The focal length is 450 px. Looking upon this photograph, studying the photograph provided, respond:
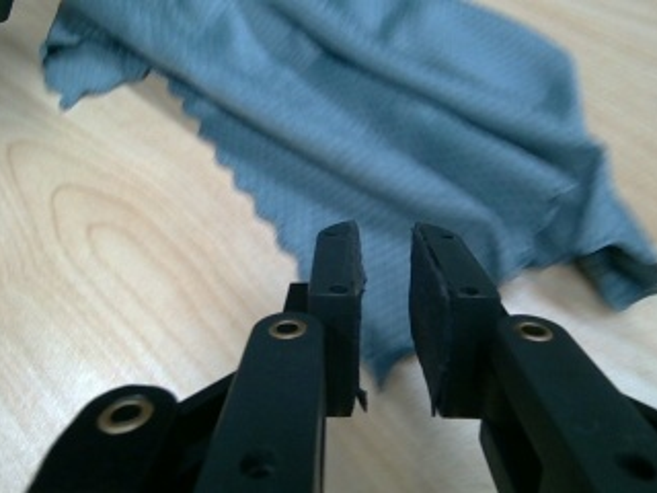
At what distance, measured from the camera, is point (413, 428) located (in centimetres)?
11.4

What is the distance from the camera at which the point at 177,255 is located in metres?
0.140

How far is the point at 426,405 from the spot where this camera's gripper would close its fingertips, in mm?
38

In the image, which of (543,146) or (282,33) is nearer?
(543,146)

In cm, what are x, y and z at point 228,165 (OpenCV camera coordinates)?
(-3.4, -2.8, 15.6)

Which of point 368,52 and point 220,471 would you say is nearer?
point 220,471

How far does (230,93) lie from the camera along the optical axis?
16.0cm

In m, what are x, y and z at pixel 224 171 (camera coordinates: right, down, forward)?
(-0.035, -0.026, 0.155)

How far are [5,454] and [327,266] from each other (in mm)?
101

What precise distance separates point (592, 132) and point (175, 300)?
0.505ft

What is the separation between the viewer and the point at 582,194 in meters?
0.127

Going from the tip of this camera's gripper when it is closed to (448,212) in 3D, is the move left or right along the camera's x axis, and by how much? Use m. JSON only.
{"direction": "right", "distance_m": 0.019}

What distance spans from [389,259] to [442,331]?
5.2 centimetres

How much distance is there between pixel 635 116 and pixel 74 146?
205 millimetres

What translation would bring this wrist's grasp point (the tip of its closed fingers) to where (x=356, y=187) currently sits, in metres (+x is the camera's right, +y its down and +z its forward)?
(-0.005, -0.024, 0.025)

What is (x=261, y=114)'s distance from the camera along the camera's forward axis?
153mm

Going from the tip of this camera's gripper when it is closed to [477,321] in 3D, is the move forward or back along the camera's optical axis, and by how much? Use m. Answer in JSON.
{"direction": "back", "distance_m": 0.039}

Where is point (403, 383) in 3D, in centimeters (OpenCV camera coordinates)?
(2.0, 3.7, 12.0)

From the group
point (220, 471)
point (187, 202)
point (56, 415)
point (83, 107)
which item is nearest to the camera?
point (220, 471)

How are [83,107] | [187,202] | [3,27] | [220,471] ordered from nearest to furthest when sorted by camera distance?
1. [220,471]
2. [187,202]
3. [83,107]
4. [3,27]

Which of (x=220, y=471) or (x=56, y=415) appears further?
(x=56, y=415)

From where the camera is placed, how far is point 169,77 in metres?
0.176

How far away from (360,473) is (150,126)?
0.135 metres

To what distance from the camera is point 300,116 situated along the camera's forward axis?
0.152 meters

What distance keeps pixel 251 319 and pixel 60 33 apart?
0.146 meters

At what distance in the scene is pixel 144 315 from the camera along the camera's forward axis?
0.132m

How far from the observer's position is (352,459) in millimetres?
112
